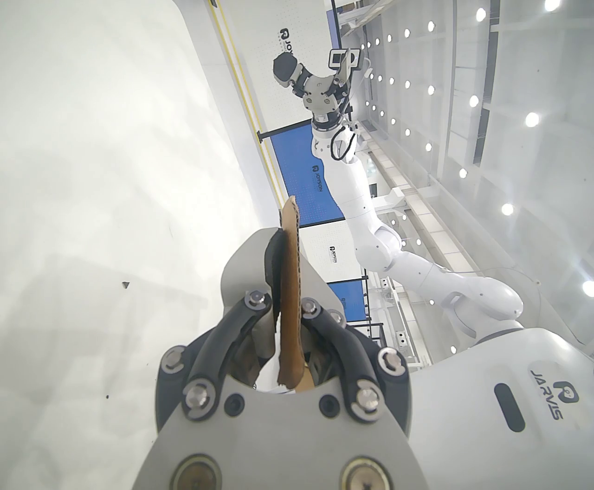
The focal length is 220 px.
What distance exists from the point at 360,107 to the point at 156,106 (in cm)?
895.3

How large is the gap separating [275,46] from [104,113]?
9.337 feet

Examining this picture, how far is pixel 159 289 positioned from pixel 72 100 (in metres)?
0.212

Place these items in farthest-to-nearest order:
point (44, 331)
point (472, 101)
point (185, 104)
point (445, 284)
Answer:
point (472, 101) > point (445, 284) > point (185, 104) > point (44, 331)

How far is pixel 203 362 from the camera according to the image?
2.62 inches

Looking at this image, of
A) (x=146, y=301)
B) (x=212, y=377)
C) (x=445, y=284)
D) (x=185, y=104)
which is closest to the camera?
(x=212, y=377)

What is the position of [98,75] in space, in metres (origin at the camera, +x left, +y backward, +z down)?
(0.201, -0.221, -0.188)

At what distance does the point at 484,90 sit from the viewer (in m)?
3.700

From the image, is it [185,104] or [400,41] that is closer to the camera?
[185,104]

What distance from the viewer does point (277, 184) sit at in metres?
3.242

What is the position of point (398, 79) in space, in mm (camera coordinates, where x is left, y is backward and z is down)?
(-3181, -5884, -4703)

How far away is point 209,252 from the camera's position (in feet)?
1.281

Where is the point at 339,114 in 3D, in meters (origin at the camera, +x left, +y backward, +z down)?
(-0.115, -0.447, -0.275)

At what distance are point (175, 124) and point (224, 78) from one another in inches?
92.41

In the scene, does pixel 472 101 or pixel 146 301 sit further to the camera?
pixel 472 101

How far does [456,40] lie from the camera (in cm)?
383.1

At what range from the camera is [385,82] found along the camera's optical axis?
625.6cm

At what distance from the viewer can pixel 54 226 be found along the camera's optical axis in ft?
0.559

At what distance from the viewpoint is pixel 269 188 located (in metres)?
3.013

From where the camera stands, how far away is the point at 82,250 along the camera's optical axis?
19.0 cm

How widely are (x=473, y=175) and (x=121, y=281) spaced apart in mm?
6251

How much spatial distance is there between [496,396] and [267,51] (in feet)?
10.199
